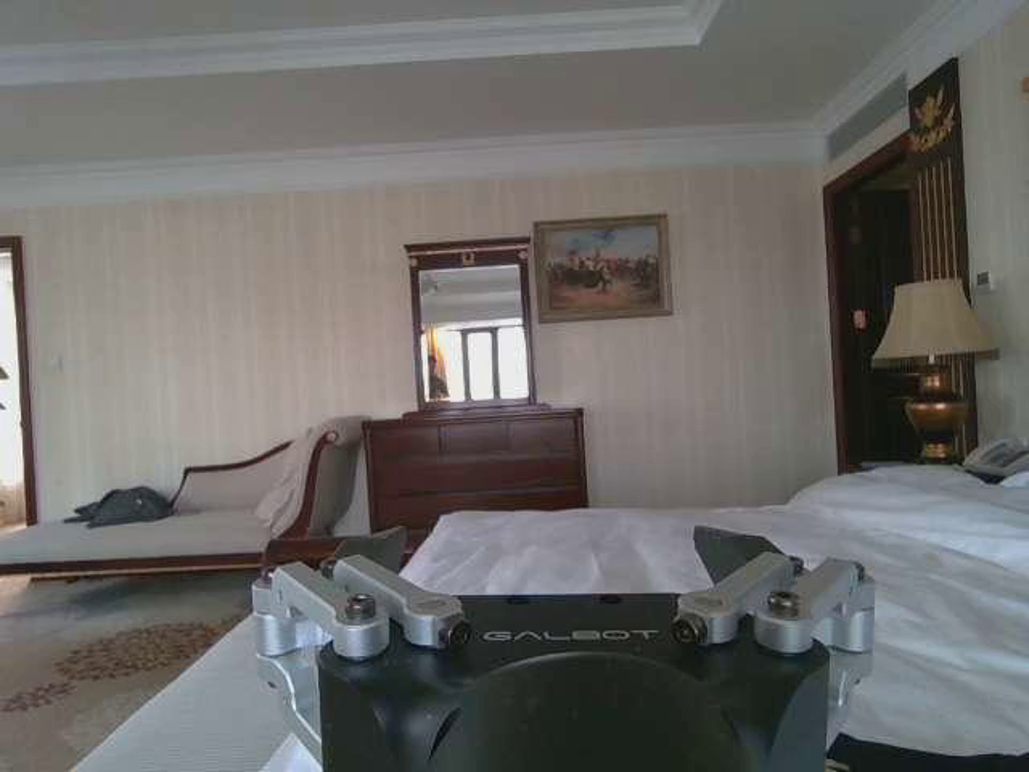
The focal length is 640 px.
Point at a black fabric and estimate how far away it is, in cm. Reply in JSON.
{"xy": [134, 505], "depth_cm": 345.5}
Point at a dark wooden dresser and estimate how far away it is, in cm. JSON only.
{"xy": [512, 457], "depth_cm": 331.6}
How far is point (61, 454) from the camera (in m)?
3.768
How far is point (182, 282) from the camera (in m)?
3.777
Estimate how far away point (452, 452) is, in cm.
331.4
